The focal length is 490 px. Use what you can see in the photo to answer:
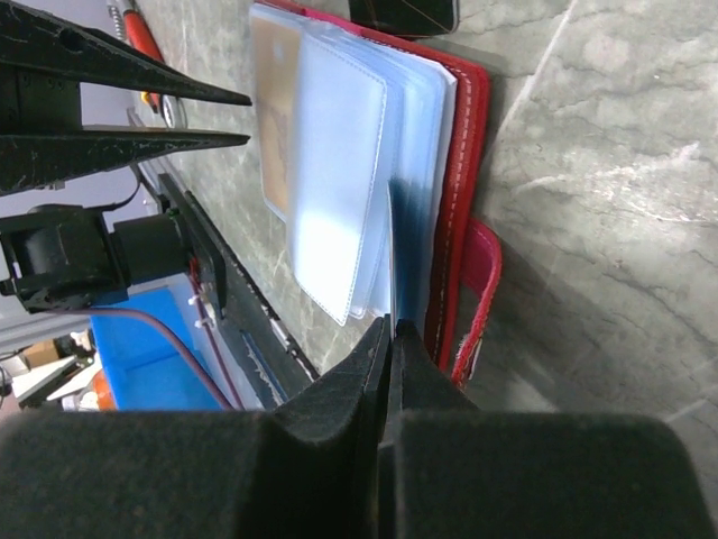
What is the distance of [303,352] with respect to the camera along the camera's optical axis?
1.033 feet

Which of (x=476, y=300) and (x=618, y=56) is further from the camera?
(x=476, y=300)

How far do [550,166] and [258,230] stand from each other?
0.243m

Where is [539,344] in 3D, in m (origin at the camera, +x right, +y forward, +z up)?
(0.049, 0.128, -0.020)

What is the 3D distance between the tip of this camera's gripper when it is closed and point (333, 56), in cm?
8.9

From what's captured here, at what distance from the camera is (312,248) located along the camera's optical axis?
202mm

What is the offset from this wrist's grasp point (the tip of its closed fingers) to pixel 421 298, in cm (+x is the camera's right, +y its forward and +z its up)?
(0.8, 0.1, 0.9)

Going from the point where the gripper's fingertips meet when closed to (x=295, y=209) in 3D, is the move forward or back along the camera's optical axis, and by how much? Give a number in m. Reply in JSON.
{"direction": "forward", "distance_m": 0.061}

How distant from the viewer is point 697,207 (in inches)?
3.26

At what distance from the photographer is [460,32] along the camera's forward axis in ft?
0.408

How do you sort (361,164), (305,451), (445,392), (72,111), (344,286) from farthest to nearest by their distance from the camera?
1. (72,111)
2. (344,286)
3. (361,164)
4. (445,392)
5. (305,451)

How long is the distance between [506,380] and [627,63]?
92 mm

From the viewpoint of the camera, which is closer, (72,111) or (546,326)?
(546,326)

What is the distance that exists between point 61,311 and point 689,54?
50.6 centimetres

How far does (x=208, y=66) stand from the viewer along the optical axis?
1.080 feet

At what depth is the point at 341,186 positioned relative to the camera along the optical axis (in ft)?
0.564

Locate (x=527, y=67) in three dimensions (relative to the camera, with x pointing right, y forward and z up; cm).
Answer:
(3.9, 10.8, 4.7)

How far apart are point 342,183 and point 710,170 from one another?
0.374ft

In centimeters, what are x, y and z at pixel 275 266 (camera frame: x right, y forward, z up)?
(-5.2, 31.7, 0.2)

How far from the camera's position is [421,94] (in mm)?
128

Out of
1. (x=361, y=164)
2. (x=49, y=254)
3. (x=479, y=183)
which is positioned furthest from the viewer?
(x=49, y=254)

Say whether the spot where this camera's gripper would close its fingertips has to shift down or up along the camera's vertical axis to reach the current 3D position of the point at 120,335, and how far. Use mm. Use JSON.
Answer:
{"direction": "down", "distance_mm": 71}

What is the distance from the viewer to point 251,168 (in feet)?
0.998

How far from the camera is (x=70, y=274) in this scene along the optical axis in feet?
1.404

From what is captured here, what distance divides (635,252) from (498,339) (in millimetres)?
55

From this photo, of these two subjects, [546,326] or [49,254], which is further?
[49,254]
